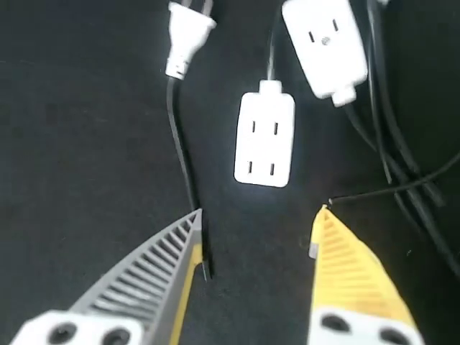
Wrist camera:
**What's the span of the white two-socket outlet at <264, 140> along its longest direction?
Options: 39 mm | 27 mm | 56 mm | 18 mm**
56 mm

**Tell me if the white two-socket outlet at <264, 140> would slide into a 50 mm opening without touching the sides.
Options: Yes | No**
Yes

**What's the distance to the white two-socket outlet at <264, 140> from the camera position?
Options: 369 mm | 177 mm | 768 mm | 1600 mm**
177 mm

